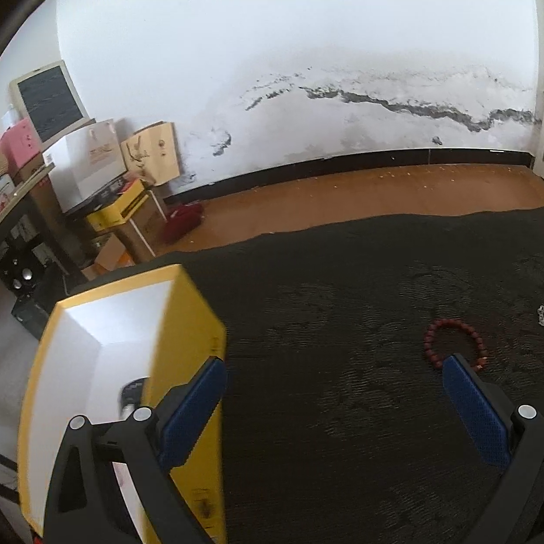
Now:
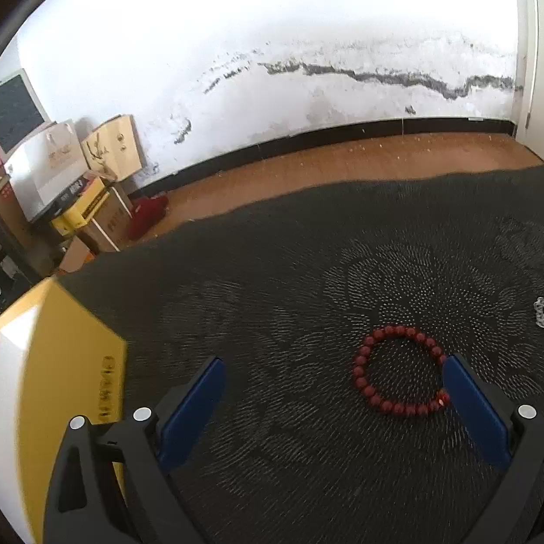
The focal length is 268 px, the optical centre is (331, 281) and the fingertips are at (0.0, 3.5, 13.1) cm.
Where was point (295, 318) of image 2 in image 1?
[381, 313]
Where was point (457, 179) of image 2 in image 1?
[485, 217]
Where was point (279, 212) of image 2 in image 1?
[354, 235]
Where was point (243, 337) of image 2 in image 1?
[340, 325]
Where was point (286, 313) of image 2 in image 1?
[373, 308]
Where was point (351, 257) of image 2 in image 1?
[415, 273]
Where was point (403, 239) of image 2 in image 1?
[450, 262]
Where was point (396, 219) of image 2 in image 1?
[444, 248]
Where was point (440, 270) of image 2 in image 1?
[475, 284]
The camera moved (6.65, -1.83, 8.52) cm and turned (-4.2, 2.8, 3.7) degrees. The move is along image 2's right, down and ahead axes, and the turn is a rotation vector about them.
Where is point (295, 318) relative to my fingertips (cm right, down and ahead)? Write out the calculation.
In image 1: (381, 313)
Lens distortion: small
Corrected for the turn = (381, 313) rotated by (4.2, -2.8, -3.7) degrees = (369, 290)
Disparity in x = 369 − 295 = 74 px
Pixels from centre = 369 − 331 = 38 px
Depth = (focal length × move right − pixels from centre × move ahead) ÷ disparity = (268 × 6.65 − 38 × 8.52) ÷ 74 = (1782.2 − 323.76) ÷ 74 = 1458.44 ÷ 74 = 19.7 cm
Right of the camera = (x − centre x) × depth ÷ focal length = (295 − 331) × 19.7 ÷ 268 = -2.6 cm
Down from the camera = (y − centre y) × depth ÷ focal length = (318 − 281) × 19.7 ÷ 268 = 2.7 cm
From the fingertips = (right, down, depth) − fingertips = (-2.6, 2.7, 19.7) − (0.0, 3.5, 13.1) = (-2.6, -0.8, 6.6) cm
Between the fingers? no
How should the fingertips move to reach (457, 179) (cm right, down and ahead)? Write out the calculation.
In image 1: (485, 217)
Lens distortion: too large to triangulate
Depth by eye ≈ 28.2 cm
Right of the camera ≈ 15.2 cm
Down from the camera ≈ -12.3 cm
From the fingertips = (right, down, depth) − fingertips = (15.2, -12.3, 28.2) − (0.0, 3.5, 13.1) = (15.2, -15.8, 15.1) cm
Between the fingers? no
